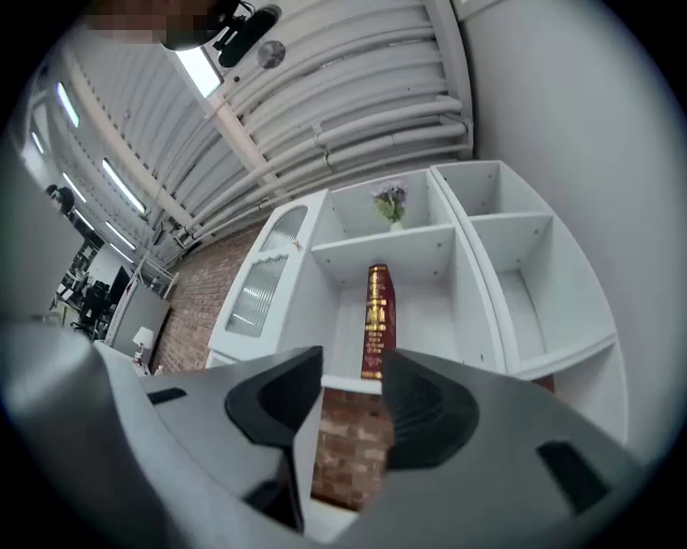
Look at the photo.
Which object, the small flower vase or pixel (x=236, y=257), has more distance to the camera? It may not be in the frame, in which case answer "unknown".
pixel (x=236, y=257)
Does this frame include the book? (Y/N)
Y
